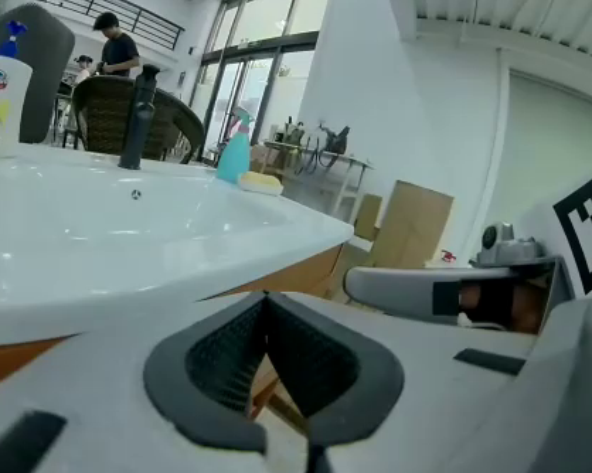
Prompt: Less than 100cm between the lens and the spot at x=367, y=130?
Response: No

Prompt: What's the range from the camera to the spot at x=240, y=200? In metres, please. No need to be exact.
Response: Maybe 0.39m.

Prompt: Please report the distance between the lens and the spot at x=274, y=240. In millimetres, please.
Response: Maybe 247mm.

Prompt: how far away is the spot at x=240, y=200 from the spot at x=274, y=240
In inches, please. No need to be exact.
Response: My estimate is 7in.

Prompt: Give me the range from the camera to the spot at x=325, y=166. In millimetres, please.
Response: 2105mm from the camera.

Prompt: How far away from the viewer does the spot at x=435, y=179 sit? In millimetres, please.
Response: I'd estimate 1955mm.

